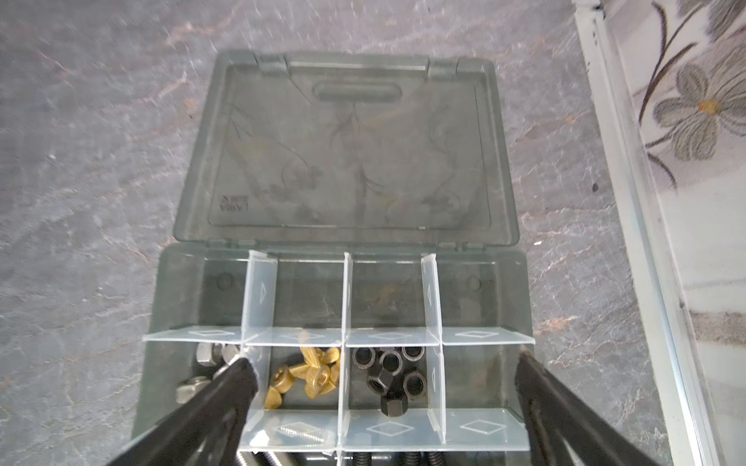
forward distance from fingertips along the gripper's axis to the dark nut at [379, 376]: 0.085 m
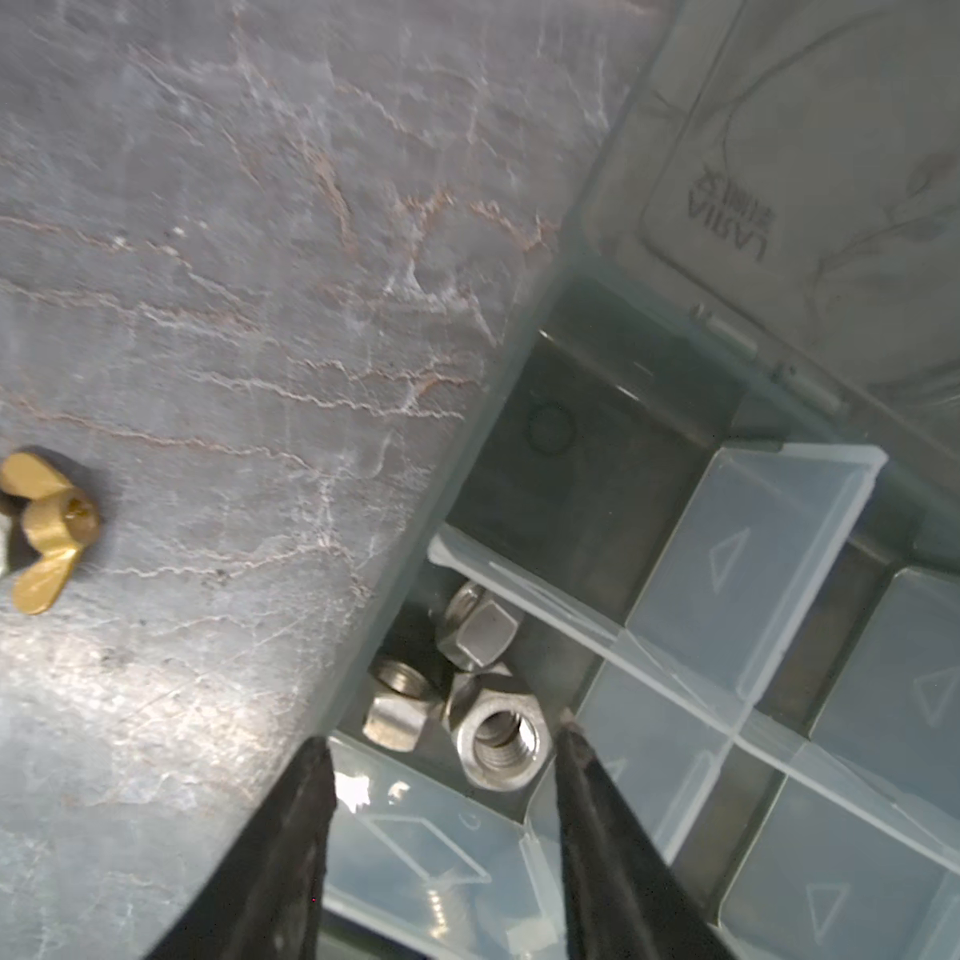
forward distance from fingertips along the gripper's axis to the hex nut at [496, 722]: 0.043 m
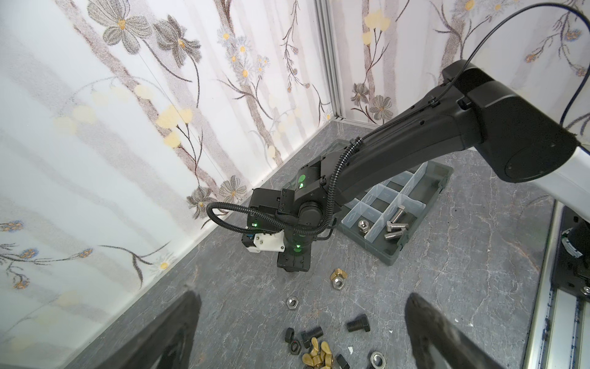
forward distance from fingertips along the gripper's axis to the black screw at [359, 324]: 0.166 m
